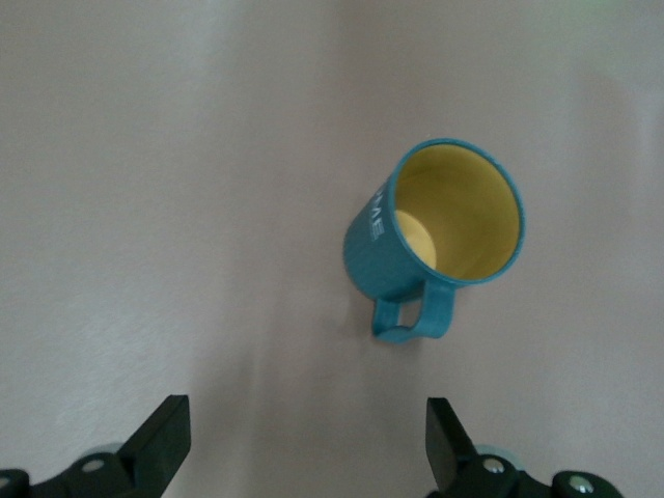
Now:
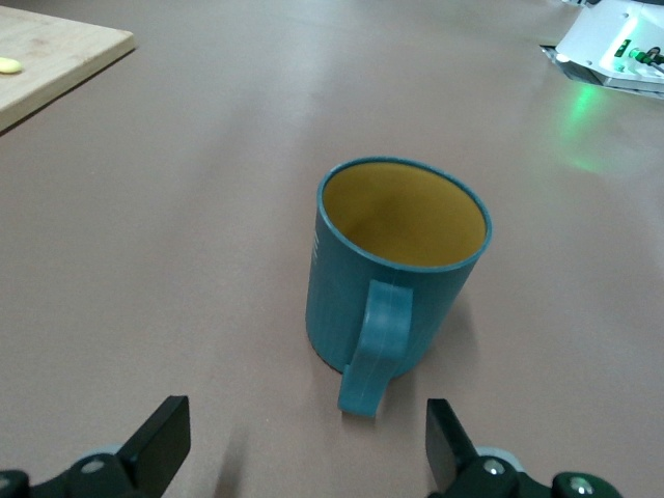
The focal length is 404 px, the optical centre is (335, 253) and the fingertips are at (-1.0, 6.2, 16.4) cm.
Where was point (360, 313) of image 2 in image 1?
[406, 289]
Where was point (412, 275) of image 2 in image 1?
[455, 284]
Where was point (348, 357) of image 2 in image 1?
[383, 298]
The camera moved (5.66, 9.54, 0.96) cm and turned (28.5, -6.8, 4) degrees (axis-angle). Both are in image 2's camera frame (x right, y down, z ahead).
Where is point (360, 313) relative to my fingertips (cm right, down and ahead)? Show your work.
Match in image 1: (406, 289)
Lens distortion: small
Without the rotation = (406, 289) rotated by (-28.5, 6.8, -4) degrees = (488, 518)
Disparity in y = 518 − 313 = 205 px
Pixels from centre = 518 − 253 = 265 px
Depth = (focal length × move down − pixels from centre × move ahead) ÷ disparity = (404 × 9.54 − 265 × 0.96) ÷ 205 = (3854.16 − 254.4) ÷ 205 = 3599.76 ÷ 205 = 17.6 cm
Right of the camera = (x − centre x) × depth ÷ focal length = (360 − 335) × 17.6 ÷ 404 = 1.1 cm
Down from the camera = (y − centre y) × depth ÷ focal length = (313 − 253) × 17.6 ÷ 404 = 2.6 cm
From the fingertips = (right, down, depth) − fingertips = (1.1, 2.6, 17.6) − (-1.0, 6.2, 16.4) = (2.1, -3.6, 1.2) cm
Between the fingers? no
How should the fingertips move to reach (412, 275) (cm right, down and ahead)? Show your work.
Match in image 1: (455, 284)
Lens distortion: small
Without the rotation = (455, 284) rotated by (-28.5, 6.8, -4) degrees = (549, 509)
Disparity in y = 509 − 275 = 234 px
Pixels from centre = 509 − 253 = 256 px
Depth = (focal length × move down − pixels from centre × move ahead) ÷ disparity = (404 × 9.54 − 256 × 0.96) ÷ 234 = (3854.16 − 245.76) ÷ 234 = 3608.4 ÷ 234 = 15.4 cm
Right of the camera = (x − centre x) × depth ÷ focal length = (412 − 335) × 15.4 ÷ 404 = 2.9 cm
Down from the camera = (y − centre y) × depth ÷ focal length = (275 − 253) × 15.4 ÷ 404 = 0.8 cm
From the fingertips = (right, down, depth) − fingertips = (2.9, 0.8, 15.4) − (-1.0, 6.2, 16.4) = (3.9, -5.4, -1.0) cm
Between the fingers? no
